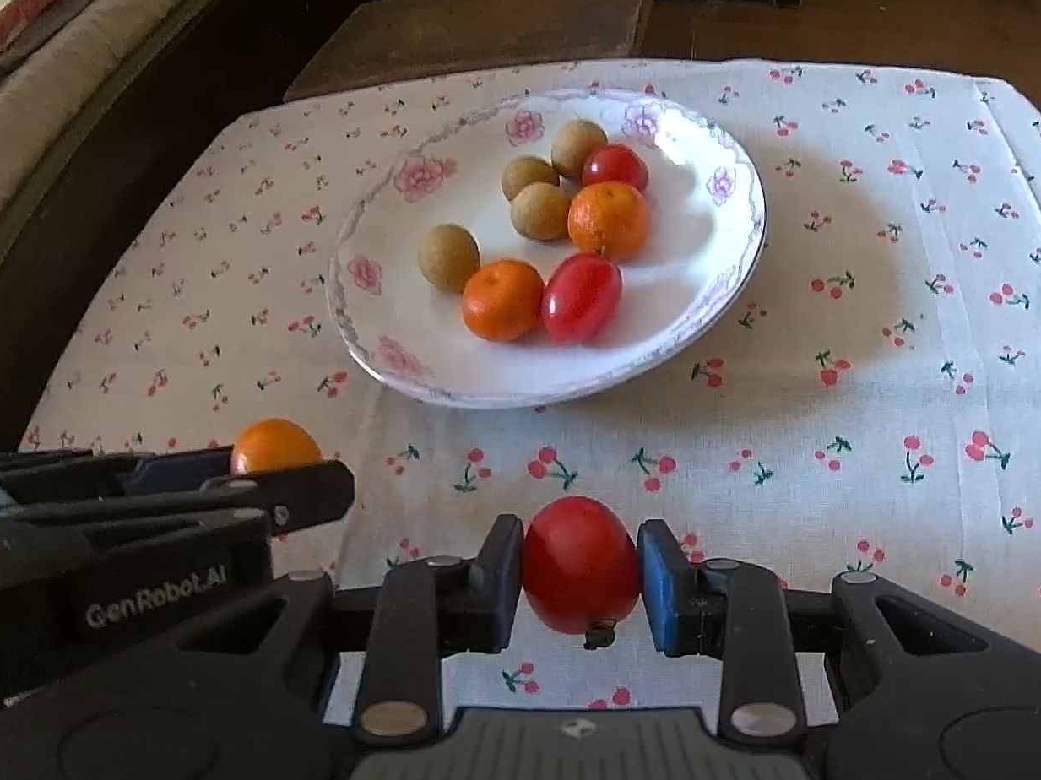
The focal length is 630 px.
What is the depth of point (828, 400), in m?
0.216
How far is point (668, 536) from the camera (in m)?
0.125
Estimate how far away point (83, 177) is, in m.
0.333
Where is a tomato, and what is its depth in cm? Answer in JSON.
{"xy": [580, 565], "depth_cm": 12.7}
